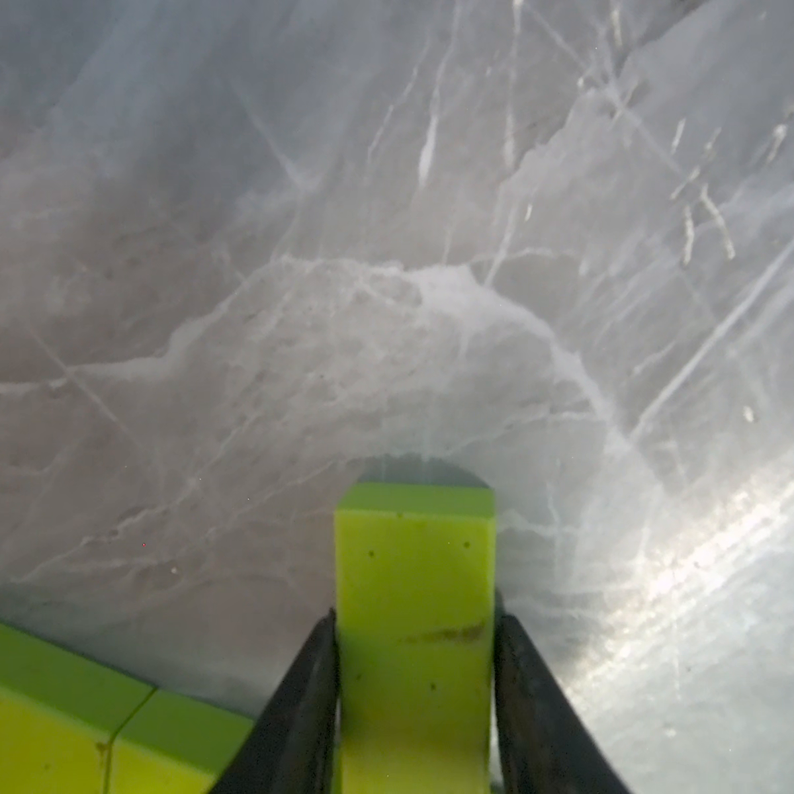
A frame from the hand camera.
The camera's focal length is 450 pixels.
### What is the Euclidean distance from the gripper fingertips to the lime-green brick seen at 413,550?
2.7 cm

